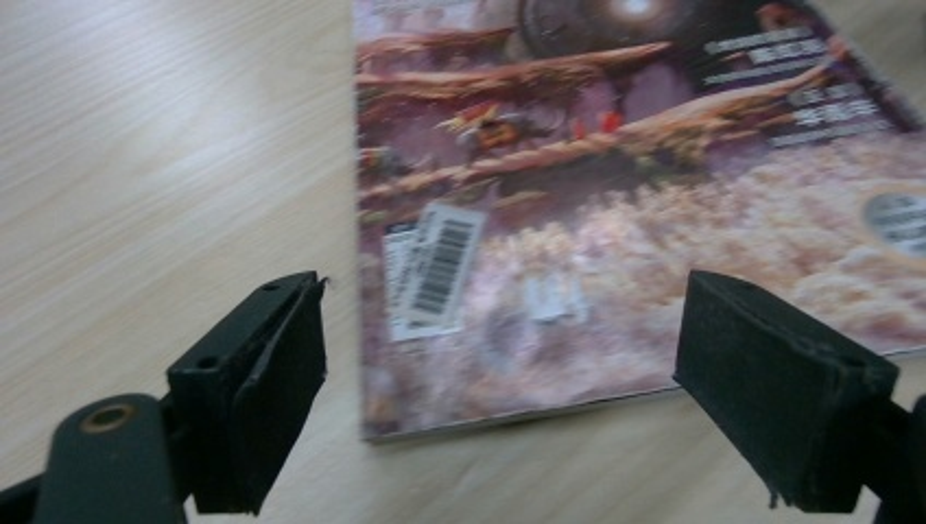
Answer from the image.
Assuming the axes x right, y down, z forward, what is the location of the white barcode label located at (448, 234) in centimeters relative to the camera?
Answer: (-0.5, -0.9, 15.1)
Measured from the camera, what are the coordinates of the round silver sticker along x right, y down, z forward? Please use centimeters.
Answer: (13.0, -1.6, 14.1)
